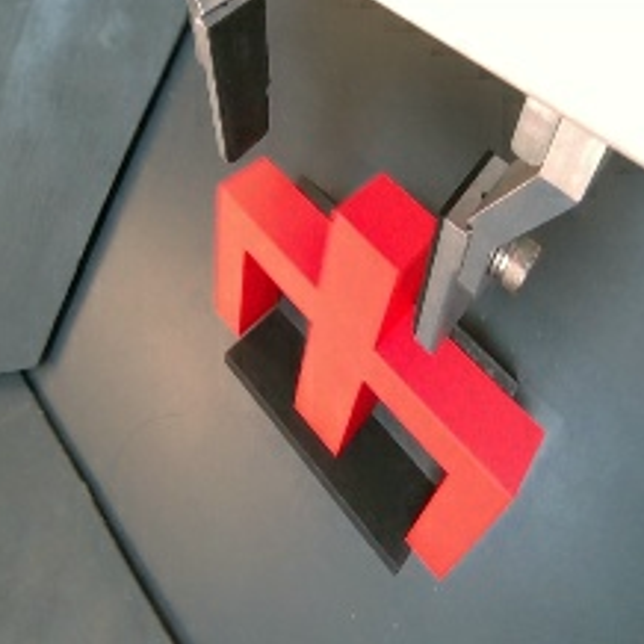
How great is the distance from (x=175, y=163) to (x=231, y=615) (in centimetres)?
22.5

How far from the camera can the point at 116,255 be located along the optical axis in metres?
0.330

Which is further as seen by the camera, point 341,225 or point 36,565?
point 36,565

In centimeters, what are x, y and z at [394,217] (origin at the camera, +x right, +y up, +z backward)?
(2.7, 2.9, -17.1)

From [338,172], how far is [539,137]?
0.573ft

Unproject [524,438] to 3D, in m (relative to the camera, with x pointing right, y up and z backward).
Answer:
(0.075, -0.033, -0.175)

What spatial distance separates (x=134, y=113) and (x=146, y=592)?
248mm

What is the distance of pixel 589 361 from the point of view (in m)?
0.217

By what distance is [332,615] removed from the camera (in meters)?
0.263

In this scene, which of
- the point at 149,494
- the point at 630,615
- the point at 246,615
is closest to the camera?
the point at 630,615

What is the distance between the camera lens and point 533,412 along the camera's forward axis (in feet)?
0.741

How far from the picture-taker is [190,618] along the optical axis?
299 mm

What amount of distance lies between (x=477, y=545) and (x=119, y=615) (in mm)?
228

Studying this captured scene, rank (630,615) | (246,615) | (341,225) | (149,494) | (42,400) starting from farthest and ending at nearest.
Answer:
(42,400) > (149,494) > (246,615) > (630,615) > (341,225)

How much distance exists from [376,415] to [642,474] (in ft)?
0.396

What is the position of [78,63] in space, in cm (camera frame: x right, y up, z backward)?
(-16.0, 12.7, -29.2)

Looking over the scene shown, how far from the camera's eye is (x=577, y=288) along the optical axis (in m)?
0.220

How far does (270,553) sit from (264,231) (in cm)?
15.5

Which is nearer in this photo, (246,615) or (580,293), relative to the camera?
(580,293)

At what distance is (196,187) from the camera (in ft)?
0.997

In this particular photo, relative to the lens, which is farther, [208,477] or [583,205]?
[208,477]

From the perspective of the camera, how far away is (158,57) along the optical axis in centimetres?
30.2

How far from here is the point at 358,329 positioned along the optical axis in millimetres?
182
